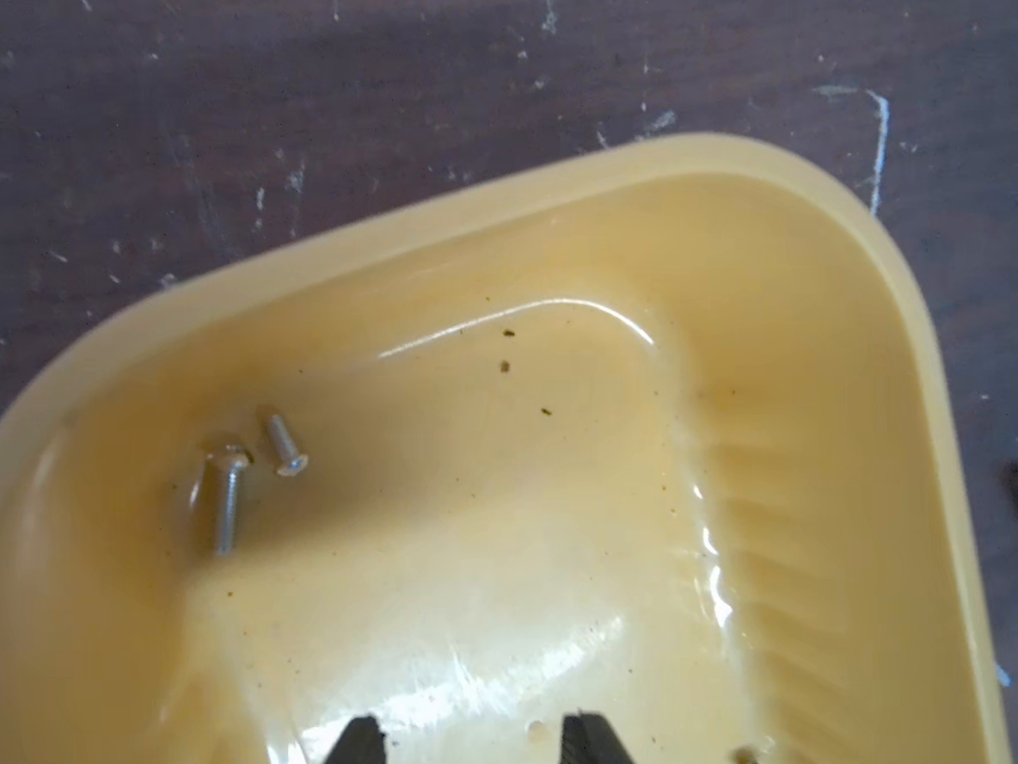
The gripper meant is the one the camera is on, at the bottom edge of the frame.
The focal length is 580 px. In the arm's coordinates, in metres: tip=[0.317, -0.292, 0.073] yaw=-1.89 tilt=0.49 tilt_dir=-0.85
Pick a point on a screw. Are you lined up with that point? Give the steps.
Screw: pixel (291, 461)
Where the gripper would land: (409, 613)
Gap right in the image ≈ -0.029 m
Gap up in the image ≈ 0.039 m
Image right, in the arm's axes = (cos(yaw), sin(yaw)) = (cos(-1.89), sin(-1.89)) = (-0.314, -0.949)
Image up, in the arm's axes = (-sin(yaw), cos(yaw)) = (0.949, -0.314)
Move = gap right × image right + gap up × image up = -0.029 × (-0.314, -0.949) + 0.039 × (0.949, -0.314) = (0.046, 0.015) m
New position = tip + move = (0.317, -0.292) + (0.046, 0.015) = (0.363, -0.277) m
Length of the move = √(0.046² + 0.015²) = 0.048 m
Lined up (within 0.02 m)? 0.048 ≥ 0.02, so no
